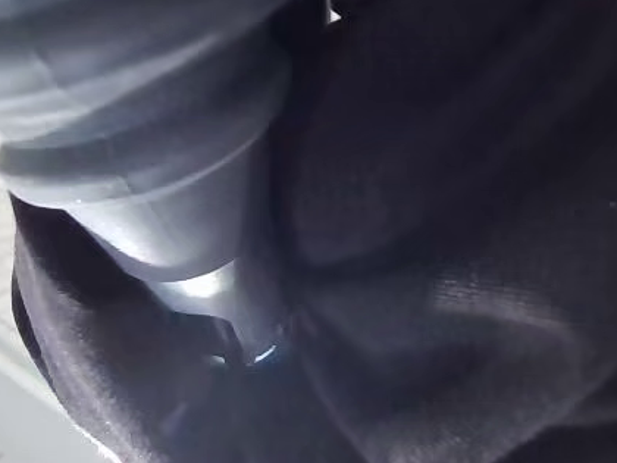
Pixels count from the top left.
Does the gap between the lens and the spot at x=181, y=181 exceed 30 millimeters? Yes
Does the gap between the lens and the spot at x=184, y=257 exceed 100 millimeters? No
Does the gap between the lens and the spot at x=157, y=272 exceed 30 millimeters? Yes
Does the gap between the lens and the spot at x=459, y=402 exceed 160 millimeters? No
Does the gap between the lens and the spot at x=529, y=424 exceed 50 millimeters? Yes
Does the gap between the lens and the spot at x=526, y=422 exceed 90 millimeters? No
